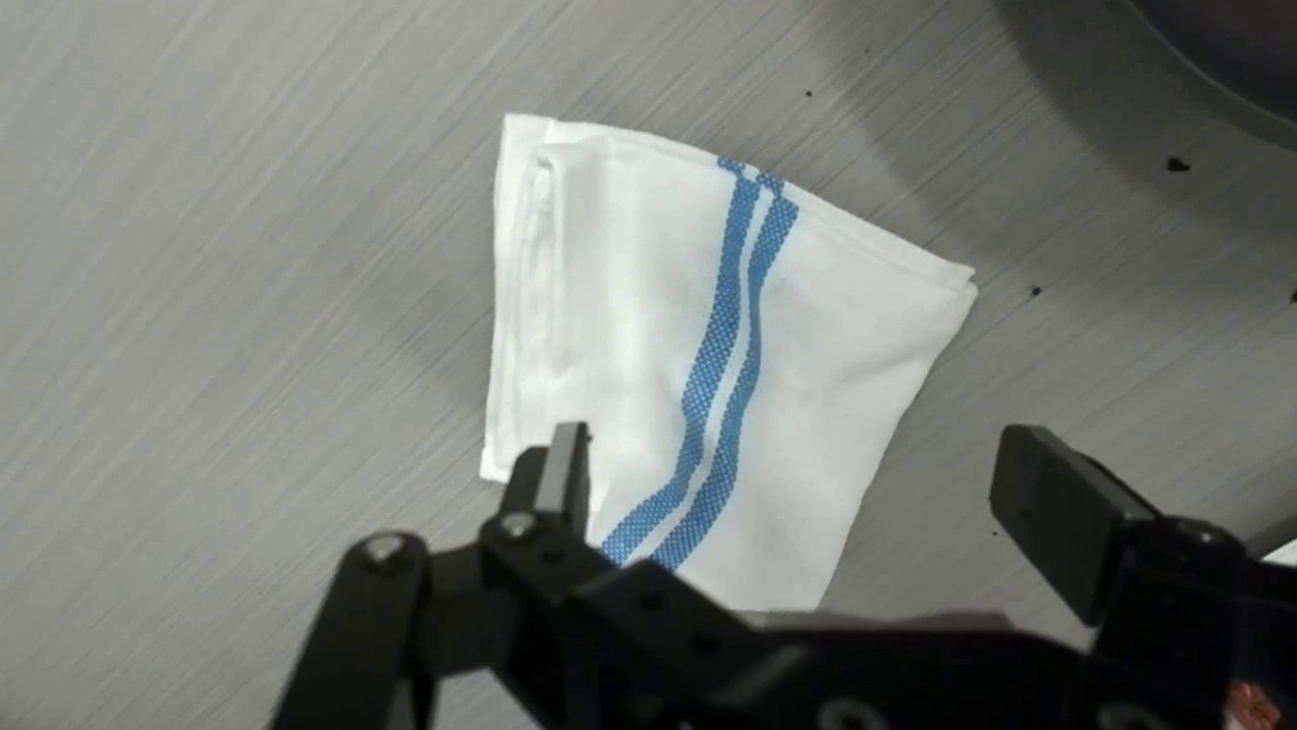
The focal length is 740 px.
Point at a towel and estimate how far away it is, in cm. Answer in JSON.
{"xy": [659, 334], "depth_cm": 24.4}
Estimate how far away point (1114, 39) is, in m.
0.23
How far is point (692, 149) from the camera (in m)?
0.23
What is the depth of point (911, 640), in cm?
9.5
